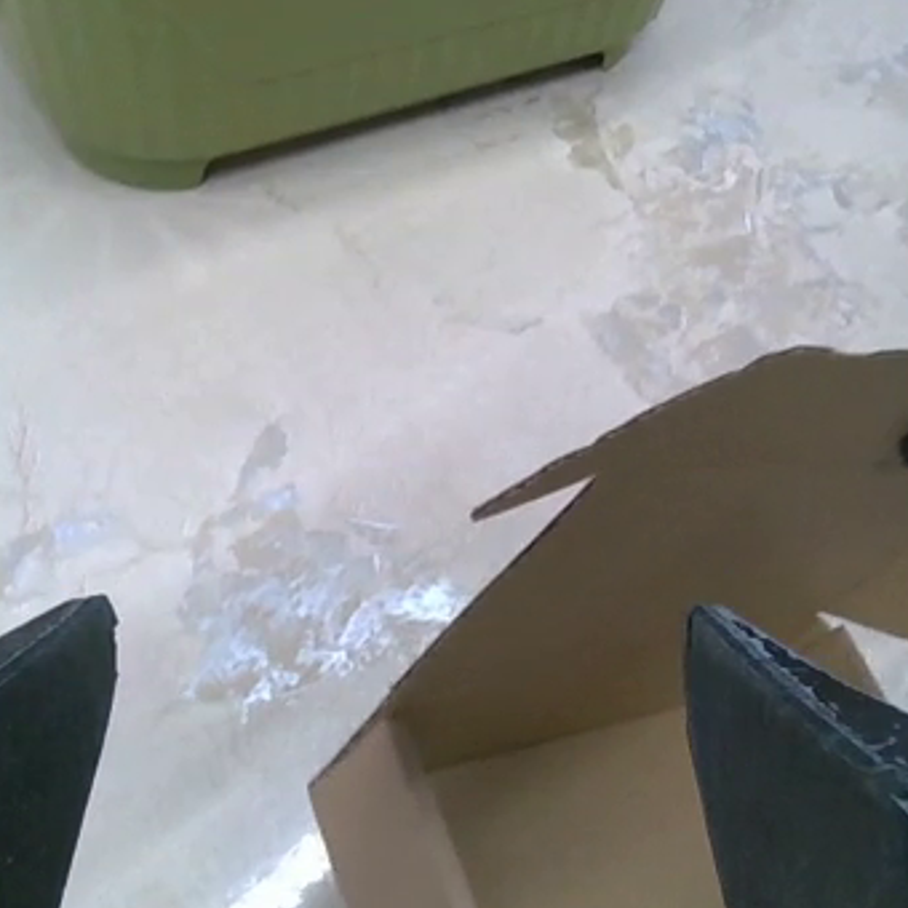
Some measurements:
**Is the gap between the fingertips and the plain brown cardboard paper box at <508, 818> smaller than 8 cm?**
no

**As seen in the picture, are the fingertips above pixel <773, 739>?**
yes

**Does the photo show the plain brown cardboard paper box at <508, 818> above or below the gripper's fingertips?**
below

